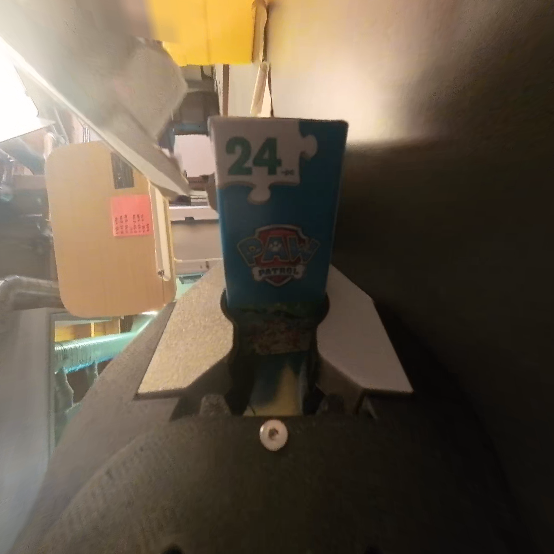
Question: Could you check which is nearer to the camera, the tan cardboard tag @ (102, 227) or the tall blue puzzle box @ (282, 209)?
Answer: the tall blue puzzle box

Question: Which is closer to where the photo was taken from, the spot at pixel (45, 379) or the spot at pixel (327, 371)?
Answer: the spot at pixel (327, 371)

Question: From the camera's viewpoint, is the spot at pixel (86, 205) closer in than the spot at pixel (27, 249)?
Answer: yes

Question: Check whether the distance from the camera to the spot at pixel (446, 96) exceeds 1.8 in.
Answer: yes

